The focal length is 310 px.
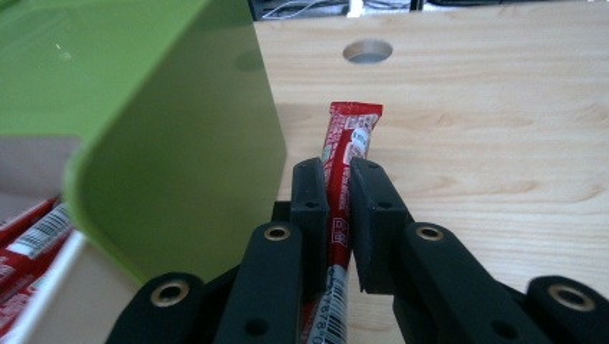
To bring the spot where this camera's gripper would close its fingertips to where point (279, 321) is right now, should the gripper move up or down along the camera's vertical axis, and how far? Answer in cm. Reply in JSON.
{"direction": "down", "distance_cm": 1.6}

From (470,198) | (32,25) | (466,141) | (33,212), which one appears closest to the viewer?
(32,25)

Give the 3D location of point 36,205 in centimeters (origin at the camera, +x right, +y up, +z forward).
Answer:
(-14.2, -1.8, 16.4)

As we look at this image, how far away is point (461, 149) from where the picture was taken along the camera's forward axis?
0.22 metres

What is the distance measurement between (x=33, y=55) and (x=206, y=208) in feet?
0.27

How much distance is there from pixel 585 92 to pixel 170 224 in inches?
11.70

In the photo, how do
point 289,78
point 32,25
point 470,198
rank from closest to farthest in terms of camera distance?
point 32,25
point 470,198
point 289,78

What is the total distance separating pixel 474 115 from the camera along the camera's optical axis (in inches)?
9.23

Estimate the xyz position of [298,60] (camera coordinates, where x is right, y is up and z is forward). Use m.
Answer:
(-0.006, 0.115, 0.324)

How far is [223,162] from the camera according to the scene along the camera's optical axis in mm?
132

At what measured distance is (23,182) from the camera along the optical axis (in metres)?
0.16

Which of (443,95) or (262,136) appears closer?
(262,136)

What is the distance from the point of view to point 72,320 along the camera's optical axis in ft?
0.22

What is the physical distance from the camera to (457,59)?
28.4 centimetres

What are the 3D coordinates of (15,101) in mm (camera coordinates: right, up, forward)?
(-82, 20, 88)

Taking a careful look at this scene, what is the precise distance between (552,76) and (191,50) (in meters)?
0.28

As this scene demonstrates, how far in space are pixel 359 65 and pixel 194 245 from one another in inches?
9.80

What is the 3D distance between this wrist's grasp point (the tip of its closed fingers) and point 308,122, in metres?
0.15

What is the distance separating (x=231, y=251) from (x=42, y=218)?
0.10 m

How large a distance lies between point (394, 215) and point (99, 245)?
67 millimetres

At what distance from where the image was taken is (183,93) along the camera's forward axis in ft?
0.34

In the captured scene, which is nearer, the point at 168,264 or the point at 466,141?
the point at 168,264

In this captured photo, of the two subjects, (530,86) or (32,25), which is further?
(530,86)

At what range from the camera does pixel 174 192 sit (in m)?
0.10

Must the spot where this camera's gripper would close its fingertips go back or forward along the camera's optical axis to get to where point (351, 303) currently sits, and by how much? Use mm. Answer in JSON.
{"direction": "forward", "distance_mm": 49}

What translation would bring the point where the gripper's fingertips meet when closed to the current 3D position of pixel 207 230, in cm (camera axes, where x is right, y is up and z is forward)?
(-4.5, -1.6, 0.6)

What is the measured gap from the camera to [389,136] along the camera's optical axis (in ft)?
0.77
